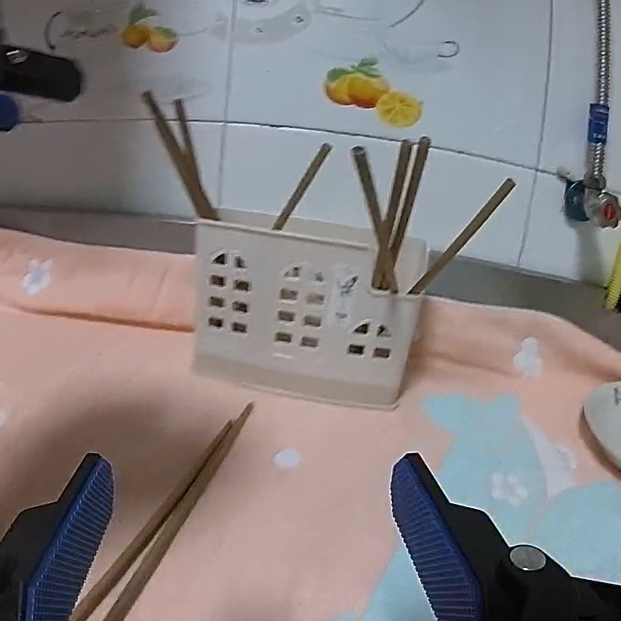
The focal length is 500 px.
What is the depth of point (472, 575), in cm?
7.2
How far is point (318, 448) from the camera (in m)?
0.37
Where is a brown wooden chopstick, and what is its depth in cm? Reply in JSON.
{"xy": [193, 493], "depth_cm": 31.2}
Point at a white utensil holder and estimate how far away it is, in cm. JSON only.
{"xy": [292, 315], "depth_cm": 40.8}
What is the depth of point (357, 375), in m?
0.42
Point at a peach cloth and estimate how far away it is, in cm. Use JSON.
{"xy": [77, 359], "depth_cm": 46.3}
